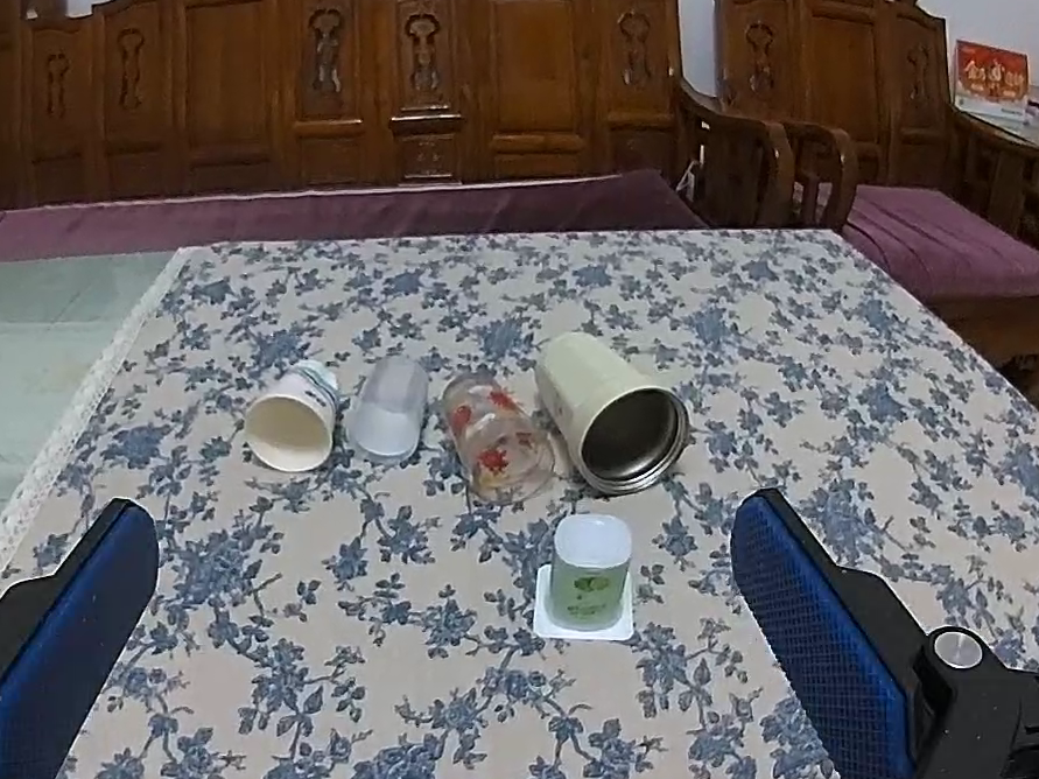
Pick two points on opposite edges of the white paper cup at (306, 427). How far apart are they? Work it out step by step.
True size ≈ 6.9 cm
Edges: (268, 389), (330, 451)
Apparent size = √((330 − 268)² + (451 − 389)²) = 88 px
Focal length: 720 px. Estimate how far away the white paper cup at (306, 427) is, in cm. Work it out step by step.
Depth = focal length × true size / apparent size = 720 × 6.9 / 88 = 56.5 cm
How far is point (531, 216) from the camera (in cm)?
139.0
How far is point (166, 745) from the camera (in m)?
0.329
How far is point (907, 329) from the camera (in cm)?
72.9
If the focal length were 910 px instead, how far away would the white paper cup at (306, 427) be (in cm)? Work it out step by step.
Depth = focal length × true size / apparent size = 910 × 6.9 / 88 = 71.4 cm
